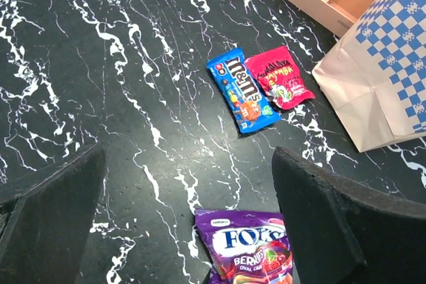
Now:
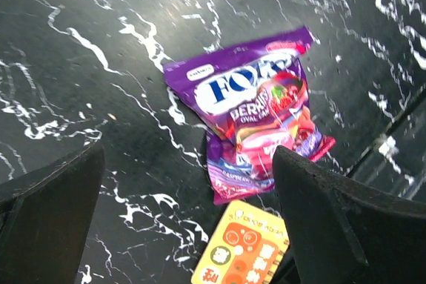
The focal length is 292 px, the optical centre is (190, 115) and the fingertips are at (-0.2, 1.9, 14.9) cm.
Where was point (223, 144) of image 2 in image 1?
[222, 283]
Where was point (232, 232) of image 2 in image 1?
out of view
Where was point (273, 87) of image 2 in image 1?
[268, 250]
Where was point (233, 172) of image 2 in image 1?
out of view
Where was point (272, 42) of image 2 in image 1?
[273, 217]
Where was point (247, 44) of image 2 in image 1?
[255, 212]
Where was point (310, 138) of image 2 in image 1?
out of view
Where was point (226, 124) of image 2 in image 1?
[229, 266]
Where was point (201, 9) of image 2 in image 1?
[231, 179]
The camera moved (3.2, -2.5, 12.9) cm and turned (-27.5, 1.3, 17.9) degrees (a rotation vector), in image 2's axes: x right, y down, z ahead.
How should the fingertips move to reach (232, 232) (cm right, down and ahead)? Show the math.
Match in image 1: out of view, so can't triangulate
Depth by eye ≈ 30.1 cm
Right of the camera = (x − centre x) × depth ÷ focal length = (232 − 190) × 30.1 ÷ 292 = 4.3 cm
Down from the camera = (y − centre y) × depth ÷ focal length = (232 − 115) × 30.1 ÷ 292 = 12.1 cm
From the fingertips = (right, down, depth) − fingertips = (4.3, 12.1, 30.1) − (-0.2, 1.9, 14.9) = (4.5, 10.2, 15.2) cm
Between the fingers? no
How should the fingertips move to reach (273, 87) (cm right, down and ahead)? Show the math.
Match in image 1: (268, 250)
Lens distortion: small, but the shift is too small to rely on once the turn is undone
Depth by eye ≈ 26.9 cm
Right of the camera = (x − centre x) × depth ÷ focal length = (273 − 190) × 26.9 ÷ 292 = 7.6 cm
Down from the camera = (y − centre y) × depth ÷ focal length = (87 − 115) × 26.9 ÷ 292 = -2.6 cm
From the fingertips = (right, down, depth) − fingertips = (7.6, -2.6, 26.9) − (-0.2, 1.9, 14.9) = (7.8, -4.5, 12.0) cm
Between the fingers? no
